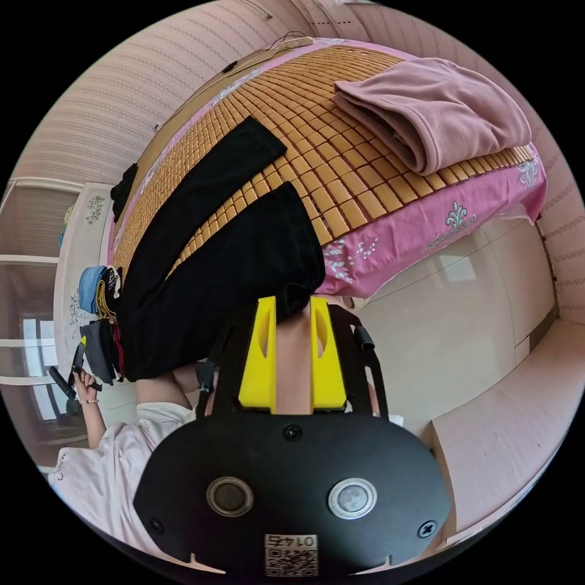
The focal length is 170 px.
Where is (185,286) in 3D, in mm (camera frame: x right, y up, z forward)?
(-201, 21, 289)

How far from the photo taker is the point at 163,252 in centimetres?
34.4

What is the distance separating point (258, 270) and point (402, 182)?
21.7cm

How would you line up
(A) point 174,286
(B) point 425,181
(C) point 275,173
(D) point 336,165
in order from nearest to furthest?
(B) point 425,181 → (D) point 336,165 → (C) point 275,173 → (A) point 174,286

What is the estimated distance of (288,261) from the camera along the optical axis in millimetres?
208

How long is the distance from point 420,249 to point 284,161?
244 mm

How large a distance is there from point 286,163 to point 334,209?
12.2 centimetres

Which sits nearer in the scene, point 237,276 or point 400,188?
point 400,188

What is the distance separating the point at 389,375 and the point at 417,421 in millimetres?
306

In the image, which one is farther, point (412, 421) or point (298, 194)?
point (412, 421)

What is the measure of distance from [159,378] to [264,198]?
0.654m

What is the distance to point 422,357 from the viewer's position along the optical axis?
550 millimetres

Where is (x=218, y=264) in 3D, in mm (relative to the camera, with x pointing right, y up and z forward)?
(-114, 51, 252)

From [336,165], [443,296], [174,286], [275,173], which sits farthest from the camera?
[443,296]

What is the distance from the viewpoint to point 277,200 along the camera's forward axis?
8.53 inches

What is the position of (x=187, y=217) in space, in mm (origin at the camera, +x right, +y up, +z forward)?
(-231, 178, 315)

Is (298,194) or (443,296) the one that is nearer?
(298,194)

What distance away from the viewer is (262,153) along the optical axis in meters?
0.230

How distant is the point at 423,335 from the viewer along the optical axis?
55.3 cm

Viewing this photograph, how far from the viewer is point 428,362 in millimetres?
535

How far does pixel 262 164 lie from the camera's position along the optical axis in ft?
0.763

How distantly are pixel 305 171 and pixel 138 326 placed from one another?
1.864 feet

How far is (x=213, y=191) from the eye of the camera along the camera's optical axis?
0.916ft
